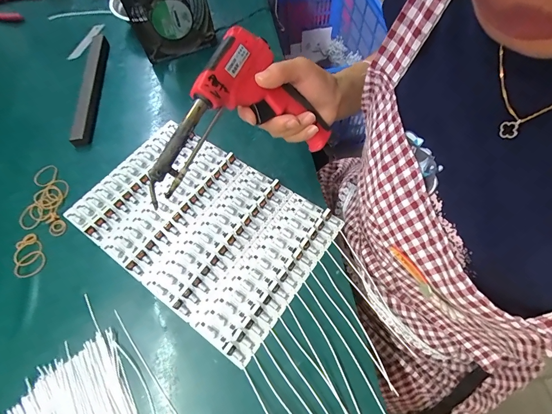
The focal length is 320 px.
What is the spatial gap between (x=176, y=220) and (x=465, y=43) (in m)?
0.334

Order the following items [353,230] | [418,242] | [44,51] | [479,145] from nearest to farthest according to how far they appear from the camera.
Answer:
[479,145] → [418,242] → [353,230] → [44,51]

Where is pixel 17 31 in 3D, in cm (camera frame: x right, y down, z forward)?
(-51.3, -34.9, 64.4)

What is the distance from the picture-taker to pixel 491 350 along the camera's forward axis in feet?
0.951

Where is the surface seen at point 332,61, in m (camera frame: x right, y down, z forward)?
(0.232, -0.602, 1.315)

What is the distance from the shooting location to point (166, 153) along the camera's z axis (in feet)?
0.925

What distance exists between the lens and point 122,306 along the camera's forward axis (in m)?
0.355

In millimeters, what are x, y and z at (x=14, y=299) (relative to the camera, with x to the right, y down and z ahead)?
(-299, 106, 370)

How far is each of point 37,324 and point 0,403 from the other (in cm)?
7.5

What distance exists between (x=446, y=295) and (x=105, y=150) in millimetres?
466

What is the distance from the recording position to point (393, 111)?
0.845ft

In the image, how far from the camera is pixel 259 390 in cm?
31.0

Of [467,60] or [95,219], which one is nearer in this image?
[467,60]

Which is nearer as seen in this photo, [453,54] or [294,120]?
[453,54]

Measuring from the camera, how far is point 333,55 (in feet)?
4.225

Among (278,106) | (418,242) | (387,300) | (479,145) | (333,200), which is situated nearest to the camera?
(479,145)

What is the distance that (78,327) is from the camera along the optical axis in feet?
1.152

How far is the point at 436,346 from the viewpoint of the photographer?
353 mm

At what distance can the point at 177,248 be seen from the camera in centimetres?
38.4

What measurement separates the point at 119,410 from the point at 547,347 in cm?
35.6

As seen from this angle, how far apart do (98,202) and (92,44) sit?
33.8 cm

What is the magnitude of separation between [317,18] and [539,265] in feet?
4.992
